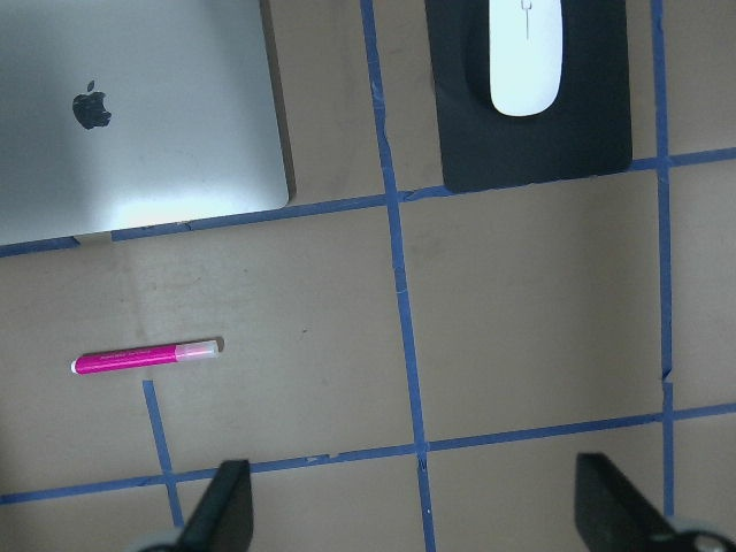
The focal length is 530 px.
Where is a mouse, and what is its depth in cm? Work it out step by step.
Location: (524, 28)
Edges: (489, 58), (561, 58)
Span in the image = 561 - 489 = 72 px
Real span: about 5.8 cm
Depth = focal length * real span / span in the image = 530 * 5.8 / 72 = 42.7 cm
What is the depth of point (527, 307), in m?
0.479
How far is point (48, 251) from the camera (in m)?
0.465
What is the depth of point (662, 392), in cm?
49.6
